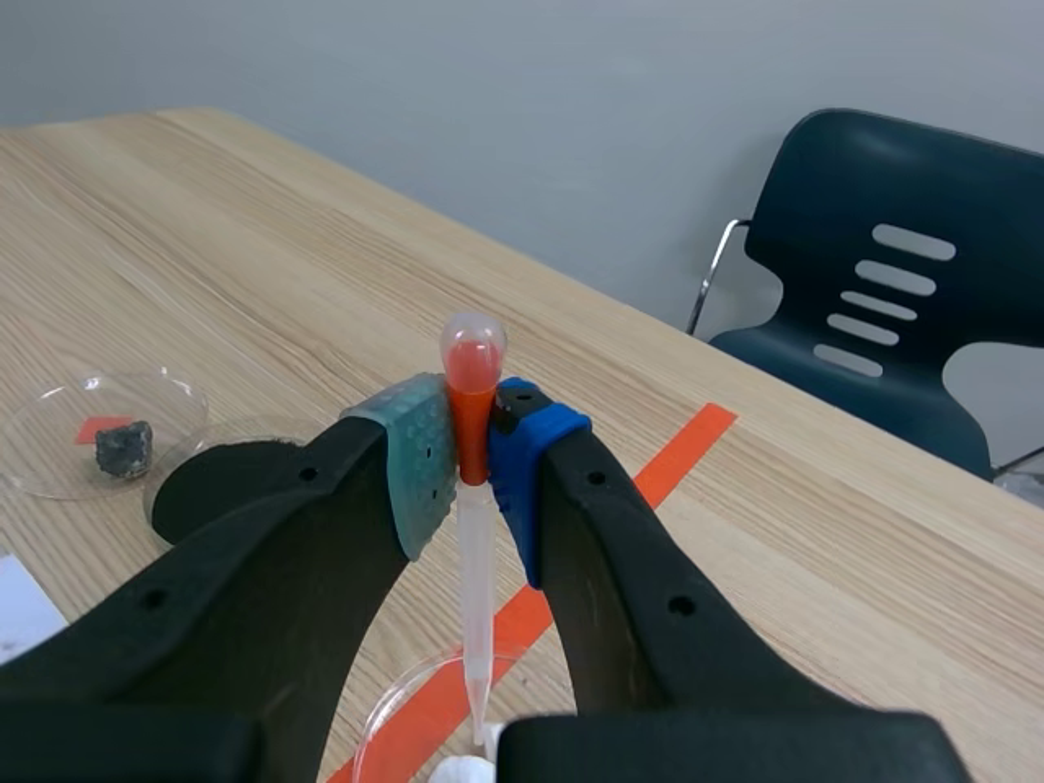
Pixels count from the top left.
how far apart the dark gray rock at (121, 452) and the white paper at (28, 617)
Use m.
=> 0.075 m
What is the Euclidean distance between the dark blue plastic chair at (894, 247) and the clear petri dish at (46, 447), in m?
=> 0.931 m
